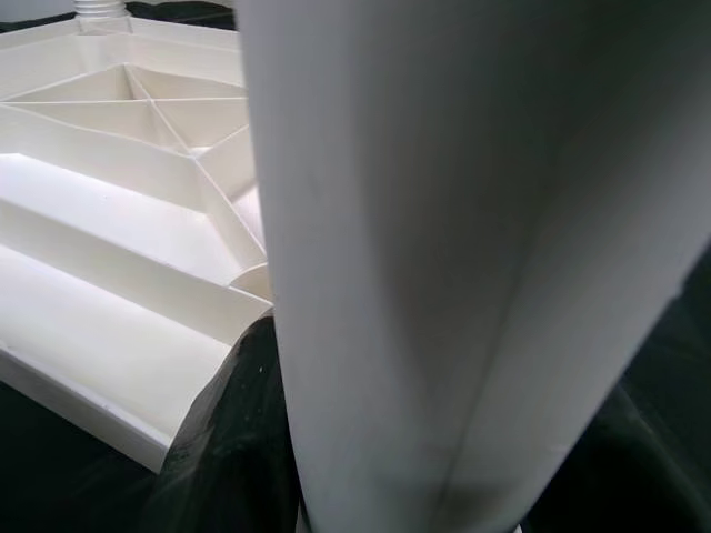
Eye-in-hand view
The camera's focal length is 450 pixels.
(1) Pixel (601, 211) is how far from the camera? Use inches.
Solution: Close to 1.8 in.
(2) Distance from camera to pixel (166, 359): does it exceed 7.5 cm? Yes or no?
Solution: yes
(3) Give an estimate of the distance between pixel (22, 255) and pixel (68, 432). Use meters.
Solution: My estimate is 0.092 m.
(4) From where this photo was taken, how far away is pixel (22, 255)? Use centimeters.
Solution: The camera is 18.1 cm from pixel (22, 255).
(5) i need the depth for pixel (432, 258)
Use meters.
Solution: Looks like 0.048 m.
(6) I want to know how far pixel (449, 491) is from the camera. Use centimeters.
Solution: I'd say 5.5 cm.
